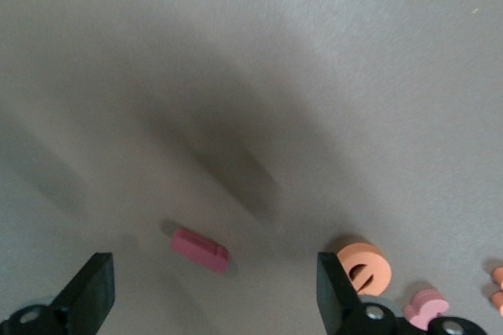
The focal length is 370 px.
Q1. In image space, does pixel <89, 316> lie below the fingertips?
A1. yes

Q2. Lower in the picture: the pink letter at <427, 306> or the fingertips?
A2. the pink letter at <427, 306>

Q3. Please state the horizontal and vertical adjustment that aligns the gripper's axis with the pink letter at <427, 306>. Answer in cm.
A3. 9.9 centimetres right and 2.5 centimetres down

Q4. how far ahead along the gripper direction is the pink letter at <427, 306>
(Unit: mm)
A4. 6 millimetres

